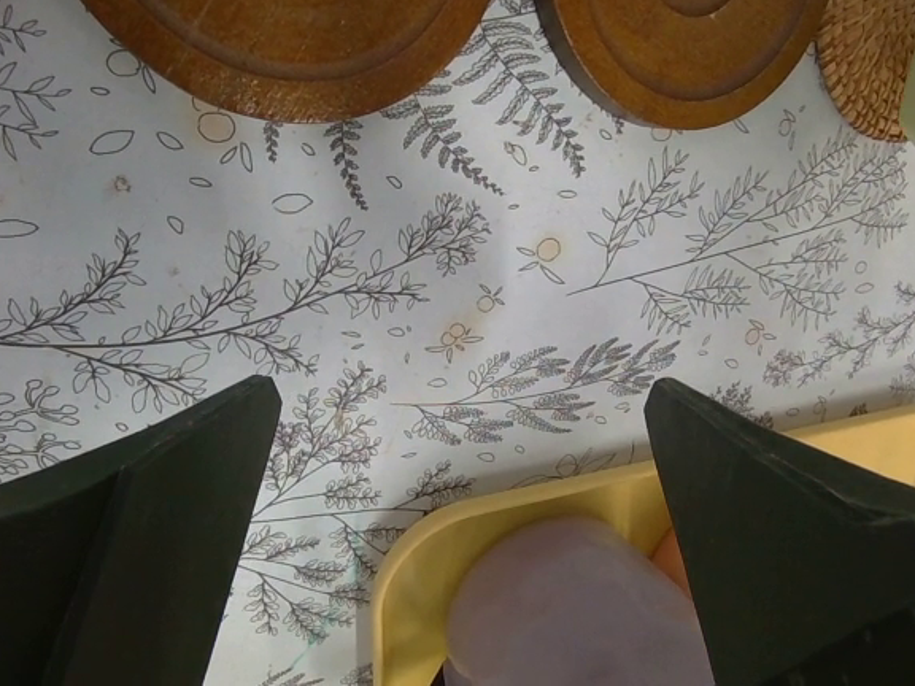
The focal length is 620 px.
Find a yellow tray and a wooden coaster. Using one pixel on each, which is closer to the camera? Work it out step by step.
Yellow tray: pixel (911, 443), depth ≈ 31.6 cm
Wooden coaster: pixel (289, 23), depth ≈ 14.8 cm
Comparison: 14.8 < 31.6
Answer: wooden coaster
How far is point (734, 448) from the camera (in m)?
0.103
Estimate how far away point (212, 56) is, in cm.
14.3
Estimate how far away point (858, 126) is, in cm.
23.5
